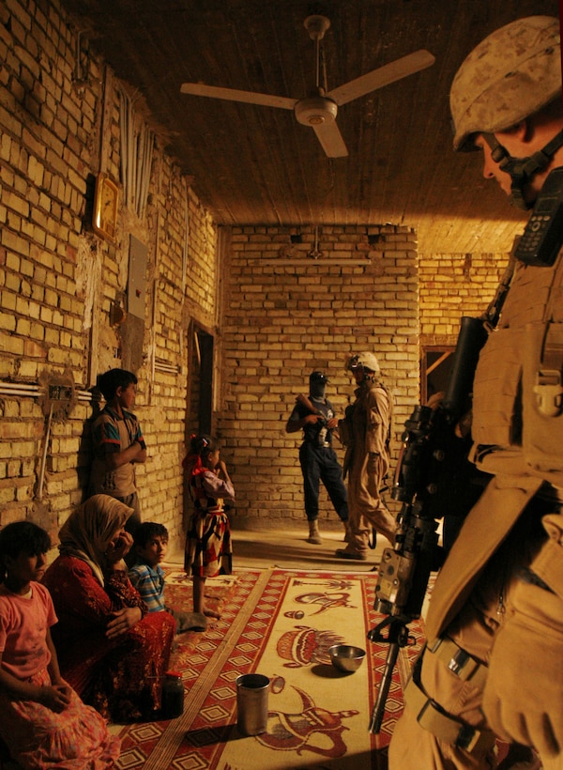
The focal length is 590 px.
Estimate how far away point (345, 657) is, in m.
3.11
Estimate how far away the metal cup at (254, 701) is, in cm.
243.9
